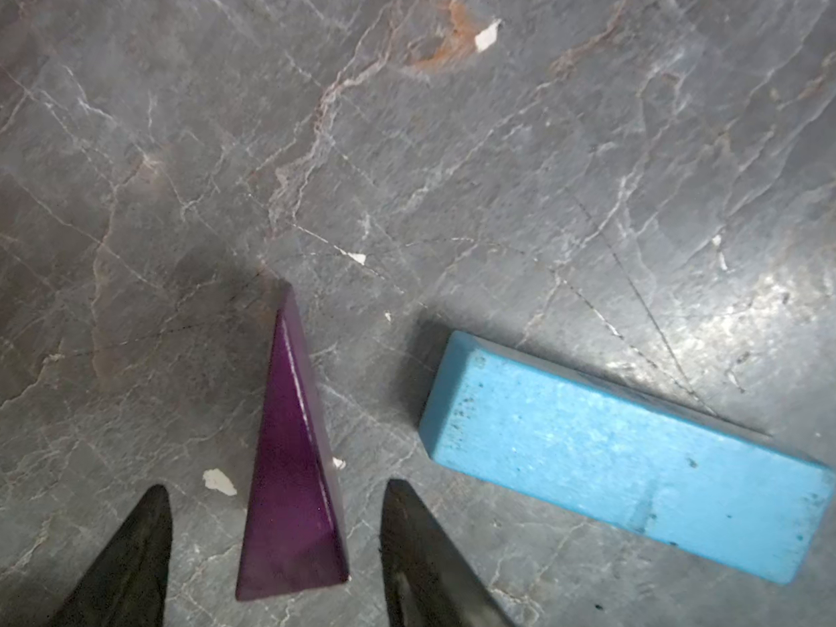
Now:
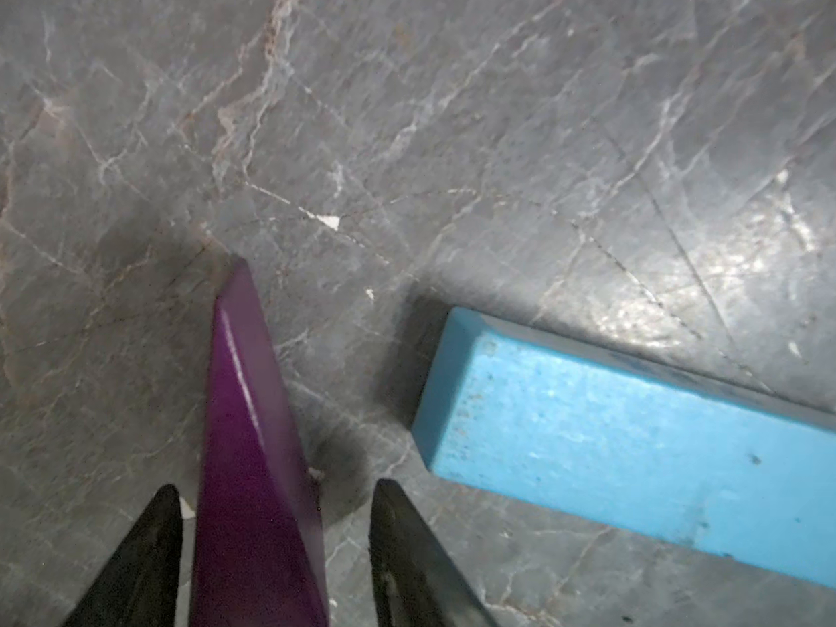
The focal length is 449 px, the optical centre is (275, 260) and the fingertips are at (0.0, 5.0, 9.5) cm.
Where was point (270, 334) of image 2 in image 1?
[307, 344]
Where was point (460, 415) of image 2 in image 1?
[456, 414]
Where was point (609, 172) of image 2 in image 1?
[578, 230]
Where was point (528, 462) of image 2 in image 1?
[510, 455]
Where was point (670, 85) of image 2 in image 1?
[625, 166]
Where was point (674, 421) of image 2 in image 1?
[626, 429]
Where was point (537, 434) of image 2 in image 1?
[517, 433]
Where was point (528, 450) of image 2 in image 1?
[510, 445]
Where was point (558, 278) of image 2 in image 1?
[539, 312]
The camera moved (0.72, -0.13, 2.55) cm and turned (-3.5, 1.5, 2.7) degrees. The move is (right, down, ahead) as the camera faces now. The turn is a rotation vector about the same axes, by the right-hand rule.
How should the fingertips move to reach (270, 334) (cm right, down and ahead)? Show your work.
Same point in image 1: (307, 344)
Lens distortion: small
Without the rotation = (307, 344) rotated by (3.5, -1.5, -2.7) degrees = (298, 314)
Parallax in x = 298 - 270 = 28 px
Pixels from centre = 298 - 275 = 23 px
Depth = (focal length × move right - pixels from centre × move ahead) / parallax = (449 × 0.72 - 23 × 2.55) / 28 = (323.28 - 58.65) / 28 = 264.63 / 28 = 9.5 cm
Right of the camera = (x - centre x) × depth / focal length = (270 - 275) × 9.5 / 449 = -0.1 cm
Down from the camera = (y - centre y) × depth / focal length = (334 - 260) × 9.5 / 449 = 1.6 cm
Offset = (right, down, depth) - fingertips = (-0.1, 1.6, 9.5) - (0.0, 5.0, 9.5) = (-0.1, -3.4, 0.0) cm
Between the fingers? no
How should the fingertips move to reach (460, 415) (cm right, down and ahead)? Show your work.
Same point in image 1: (456, 414)
Lens distortion: small
Without the rotation = (456, 414) rotated by (3.5, -1.5, -2.7) degrees = (446, 374)
Parallax in y = 374 - 415 = -41 px
Pixels from centre = 374 - 260 = 114 px
Depth = (focal length × move down - pixels from centre × move ahead) / parallax = (449 × (-0.13) - 114 × 2.55) / (-41) = (-58.37 - 290.7) / (-41) = -349.07 / (-41) = 8.5 cm
Right of the camera = (x - centre x) × depth / focal length = (460 - 275) × 8.5 / 449 = 3.5 cm
Down from the camera = (y - centre y) × depth / focal length = (415 - 260) × 8.5 / 449 = 2.9 cm
Offset = (right, down, depth) - fingertips = (3.5, 2.9, 8.5) - (0.0, 5.0, 9.5) = (3.5, -2.1, -1.0) cm
Between the fingers? no
